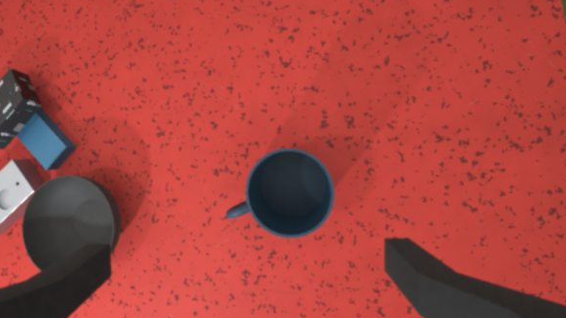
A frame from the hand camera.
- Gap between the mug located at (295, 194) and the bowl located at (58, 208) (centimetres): 14.9
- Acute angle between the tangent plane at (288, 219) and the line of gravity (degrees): 2
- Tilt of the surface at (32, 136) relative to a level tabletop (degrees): 0
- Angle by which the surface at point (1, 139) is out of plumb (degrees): 19
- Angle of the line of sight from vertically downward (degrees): 5
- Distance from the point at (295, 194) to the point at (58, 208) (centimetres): 33.9
